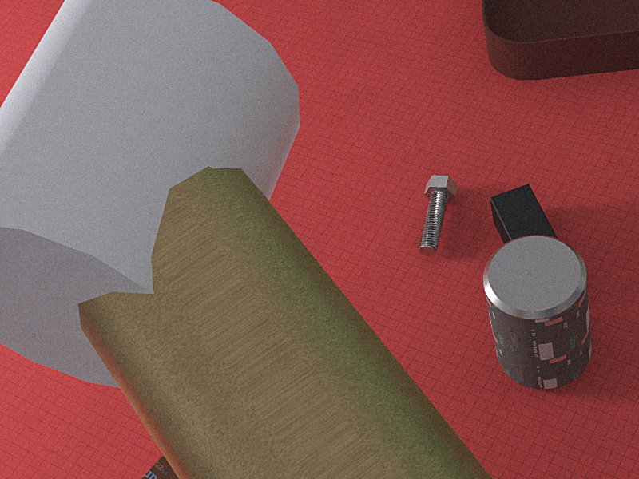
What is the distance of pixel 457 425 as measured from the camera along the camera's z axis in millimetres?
880

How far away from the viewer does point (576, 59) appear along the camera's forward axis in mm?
1052

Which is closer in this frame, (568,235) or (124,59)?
(124,59)

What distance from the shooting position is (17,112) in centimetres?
40.5

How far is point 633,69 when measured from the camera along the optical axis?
3.469ft

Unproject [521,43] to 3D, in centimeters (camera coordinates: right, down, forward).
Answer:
(18.7, -18.1, 104.2)

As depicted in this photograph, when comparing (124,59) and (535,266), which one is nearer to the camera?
(124,59)

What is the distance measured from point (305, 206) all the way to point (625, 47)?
327mm

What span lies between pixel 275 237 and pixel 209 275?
31mm

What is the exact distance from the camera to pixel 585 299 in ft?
2.68

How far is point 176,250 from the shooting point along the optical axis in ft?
1.24

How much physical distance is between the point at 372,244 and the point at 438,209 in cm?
6.7

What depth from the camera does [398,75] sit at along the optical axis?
1.12m

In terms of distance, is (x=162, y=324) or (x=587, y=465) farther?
(x=587, y=465)

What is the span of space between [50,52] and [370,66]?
739 millimetres

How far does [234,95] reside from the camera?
419 millimetres

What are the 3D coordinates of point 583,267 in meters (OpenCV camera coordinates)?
(0.190, 0.020, 0.813)
